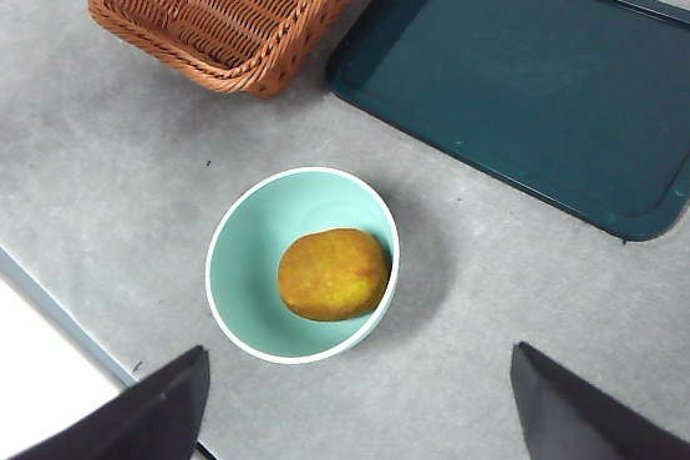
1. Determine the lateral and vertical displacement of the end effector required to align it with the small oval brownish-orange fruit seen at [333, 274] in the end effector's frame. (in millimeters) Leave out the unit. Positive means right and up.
(-16, -73)
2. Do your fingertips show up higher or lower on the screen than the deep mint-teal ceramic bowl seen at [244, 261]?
lower
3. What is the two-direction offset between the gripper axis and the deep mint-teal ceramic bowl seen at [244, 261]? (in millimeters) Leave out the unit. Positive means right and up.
(-73, -75)
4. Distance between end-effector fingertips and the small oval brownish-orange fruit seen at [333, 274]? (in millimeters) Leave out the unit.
208
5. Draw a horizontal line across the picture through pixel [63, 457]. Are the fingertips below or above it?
above
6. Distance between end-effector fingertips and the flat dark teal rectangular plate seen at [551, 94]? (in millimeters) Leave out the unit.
314
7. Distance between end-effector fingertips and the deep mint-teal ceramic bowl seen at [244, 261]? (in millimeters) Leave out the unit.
242
